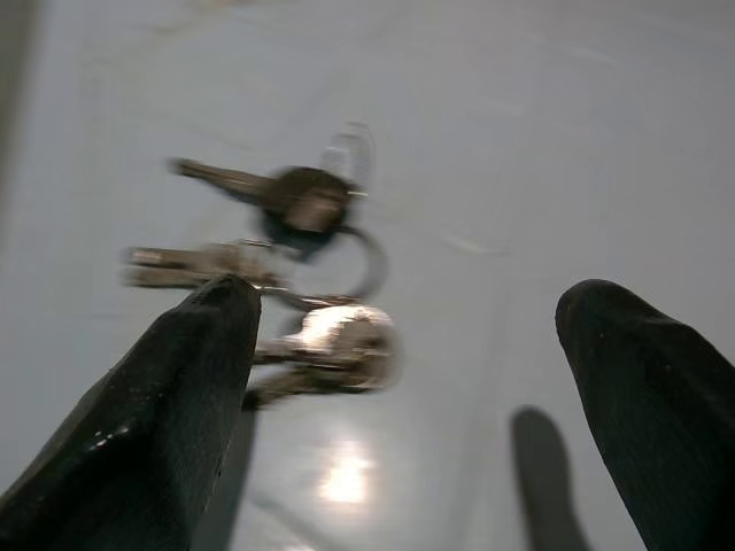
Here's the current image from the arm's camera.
Taking depth into account, the surface at 211,30 and the surface at 384,310 are 9 inches apart.
The surface at 384,310 sits 6 inches from the camera.
The distance from the camera to the surface at 211,30 exceeds that to the surface at 40,366 by 6 inches.
Along the camera's viewing axis, the surface at 648,493 is 3 inches out.
The camera is separated from the surface at 360,145 by 8 inches.
Measured in 3D, the distance from the surface at 360,145 to the surface at 410,350 is 4 inches.
